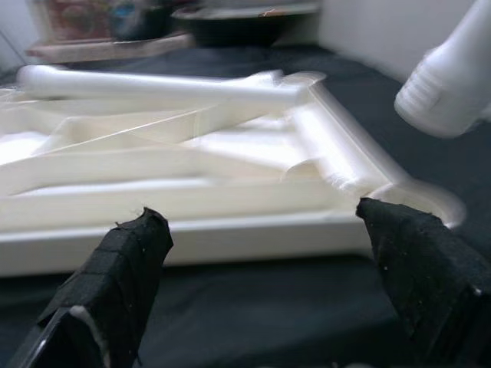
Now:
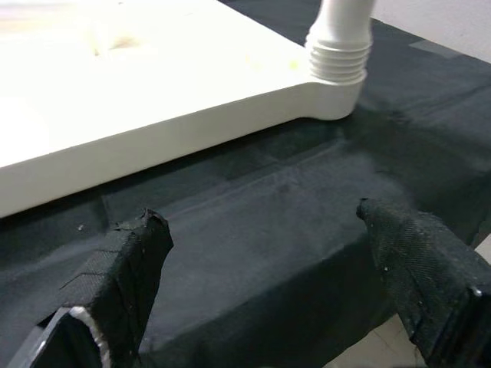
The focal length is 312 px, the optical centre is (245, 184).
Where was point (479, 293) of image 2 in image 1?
on the gripper
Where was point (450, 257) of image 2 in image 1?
on the gripper
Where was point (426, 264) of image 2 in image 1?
on the gripper
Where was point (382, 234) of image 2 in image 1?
on the gripper
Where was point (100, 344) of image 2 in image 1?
on the gripper
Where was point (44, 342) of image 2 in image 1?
on the gripper
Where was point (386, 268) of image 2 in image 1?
on the gripper
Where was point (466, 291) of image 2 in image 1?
on the gripper
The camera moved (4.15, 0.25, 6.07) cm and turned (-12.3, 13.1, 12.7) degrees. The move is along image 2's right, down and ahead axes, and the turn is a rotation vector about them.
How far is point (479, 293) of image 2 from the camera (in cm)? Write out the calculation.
In image 1: it moves with the camera, so can't triangulate
Depth ~ 5.9 cm
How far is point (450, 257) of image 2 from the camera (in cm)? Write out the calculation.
In image 1: it moves with the camera, so can't triangulate
Depth ~ 6.8 cm
